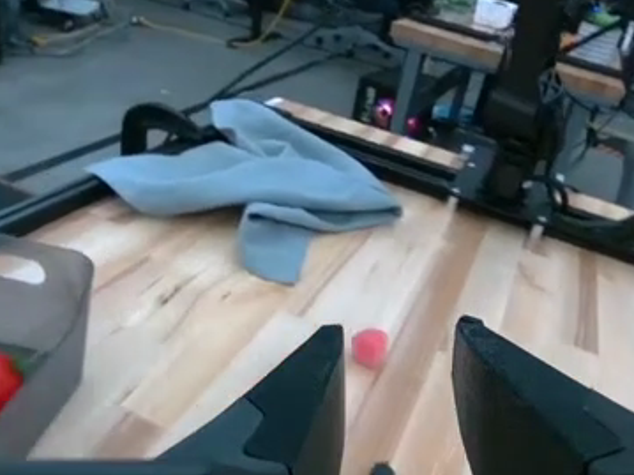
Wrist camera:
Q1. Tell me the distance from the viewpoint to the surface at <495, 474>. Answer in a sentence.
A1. The surface at <495, 474> appears at a camera distance of 8.2 centimetres.

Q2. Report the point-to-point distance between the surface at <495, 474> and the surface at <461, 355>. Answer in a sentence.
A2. The estimated distance from the surface at <461, 355> to the surface at <495, 474> is 2.1 centimetres.

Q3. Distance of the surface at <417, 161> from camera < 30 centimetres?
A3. No.

